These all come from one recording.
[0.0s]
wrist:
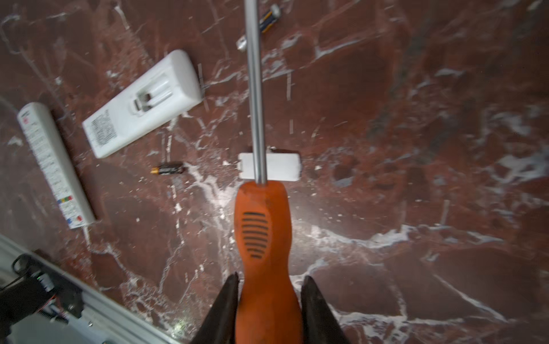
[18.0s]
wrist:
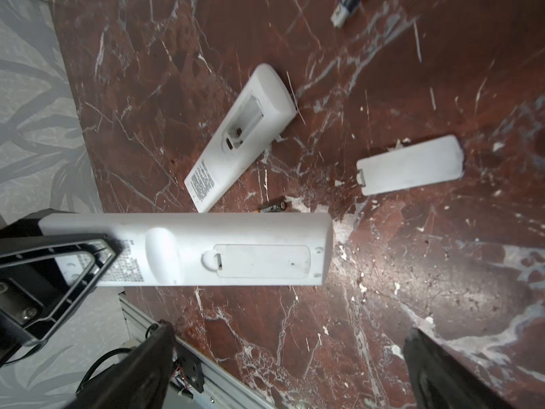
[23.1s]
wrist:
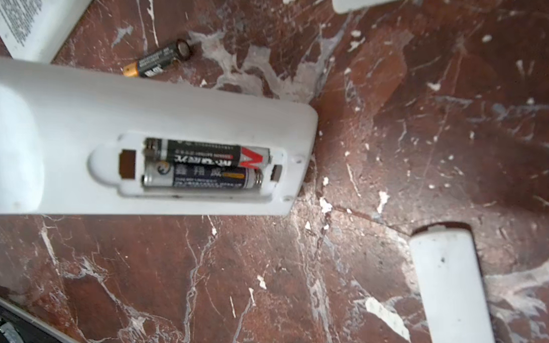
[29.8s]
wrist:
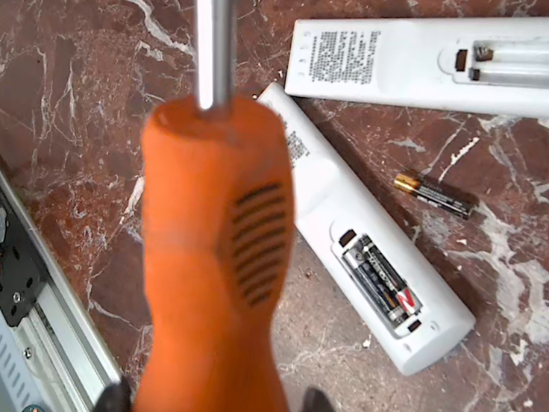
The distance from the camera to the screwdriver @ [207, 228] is 64 millimeters.
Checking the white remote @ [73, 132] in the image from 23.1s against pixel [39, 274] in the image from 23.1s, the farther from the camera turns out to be pixel [39, 274] in the image from 23.1s.
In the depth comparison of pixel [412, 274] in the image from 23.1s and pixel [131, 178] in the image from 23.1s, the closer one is pixel [131, 178] in the image from 23.1s.
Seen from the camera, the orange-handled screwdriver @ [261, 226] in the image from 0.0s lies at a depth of 67 millimeters.
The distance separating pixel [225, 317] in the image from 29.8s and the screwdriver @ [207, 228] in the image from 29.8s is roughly 13 millimeters.
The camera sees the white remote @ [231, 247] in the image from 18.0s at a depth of 142 millimeters.
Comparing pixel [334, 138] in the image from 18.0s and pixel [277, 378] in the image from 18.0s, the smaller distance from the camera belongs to pixel [334, 138] in the image from 18.0s.
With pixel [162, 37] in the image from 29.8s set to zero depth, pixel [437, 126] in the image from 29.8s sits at -102 millimeters.
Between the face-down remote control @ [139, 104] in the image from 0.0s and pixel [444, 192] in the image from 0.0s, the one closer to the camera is pixel [444, 192] in the image from 0.0s.
